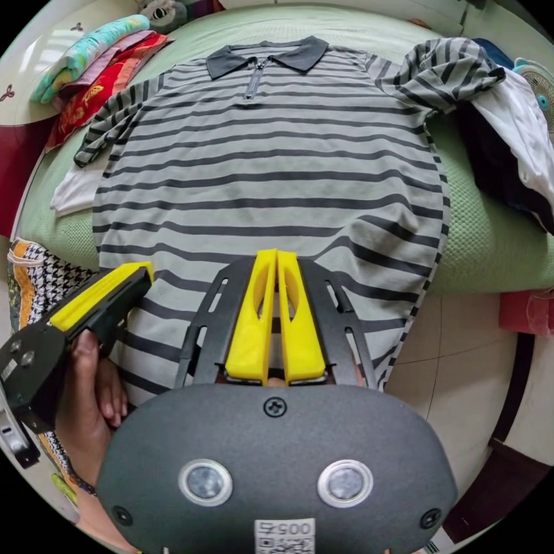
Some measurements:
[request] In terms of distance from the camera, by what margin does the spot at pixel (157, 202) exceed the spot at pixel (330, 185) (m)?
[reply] 0.032
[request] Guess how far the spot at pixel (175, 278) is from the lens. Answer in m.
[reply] 0.177
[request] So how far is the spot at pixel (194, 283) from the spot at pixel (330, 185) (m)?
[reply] 0.161
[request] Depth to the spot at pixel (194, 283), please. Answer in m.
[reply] 0.172
